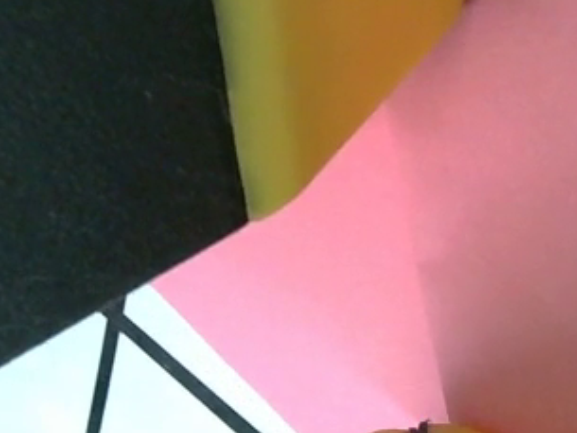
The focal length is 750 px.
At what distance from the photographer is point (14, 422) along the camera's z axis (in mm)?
182

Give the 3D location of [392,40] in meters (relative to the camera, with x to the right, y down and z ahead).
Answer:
(0.010, -0.018, 0.074)

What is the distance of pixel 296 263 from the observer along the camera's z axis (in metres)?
0.113

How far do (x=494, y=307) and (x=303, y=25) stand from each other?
47mm

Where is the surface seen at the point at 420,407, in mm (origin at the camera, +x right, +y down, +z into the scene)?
(18, 26, 102)

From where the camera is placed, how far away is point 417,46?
78 mm

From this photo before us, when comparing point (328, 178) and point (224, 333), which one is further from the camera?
point (224, 333)

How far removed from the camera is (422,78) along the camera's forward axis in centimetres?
9.2

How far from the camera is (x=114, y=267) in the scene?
2.58 inches

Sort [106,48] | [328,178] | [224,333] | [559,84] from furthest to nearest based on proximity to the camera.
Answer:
[224,333], [328,178], [559,84], [106,48]

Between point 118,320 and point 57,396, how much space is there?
0.105 feet

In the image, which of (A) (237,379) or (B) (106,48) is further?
(A) (237,379)

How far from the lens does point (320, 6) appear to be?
6.4cm

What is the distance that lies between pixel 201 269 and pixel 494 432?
0.055 meters

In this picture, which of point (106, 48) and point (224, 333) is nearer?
point (106, 48)

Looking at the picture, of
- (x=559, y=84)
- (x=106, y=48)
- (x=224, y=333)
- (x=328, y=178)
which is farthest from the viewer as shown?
(x=224, y=333)

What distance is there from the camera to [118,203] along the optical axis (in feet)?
0.207

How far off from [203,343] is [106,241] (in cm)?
7.0

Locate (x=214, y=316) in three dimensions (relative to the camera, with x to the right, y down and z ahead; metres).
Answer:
(-0.012, 0.016, 0.127)

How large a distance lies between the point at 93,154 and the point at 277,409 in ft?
0.237

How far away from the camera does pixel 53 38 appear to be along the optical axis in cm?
5.6

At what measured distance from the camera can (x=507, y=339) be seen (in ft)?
0.299
